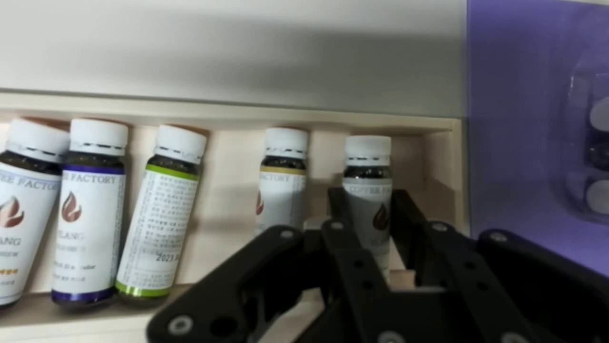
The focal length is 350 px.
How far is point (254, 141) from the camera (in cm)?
18.2
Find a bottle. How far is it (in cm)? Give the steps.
Position in the image: (92, 196)
Opposite edges: (81, 307), (99, 120)
Span in pixels = sqrt((99 - 81)^2 + (307 - 120)^2) = 188 px
Actual span: about 8.0 cm
Distance = focal length * actual span / span in pixels = 350 * 8.0 / 188 = 14.9 cm
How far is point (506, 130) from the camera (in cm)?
22.3
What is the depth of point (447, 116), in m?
0.213
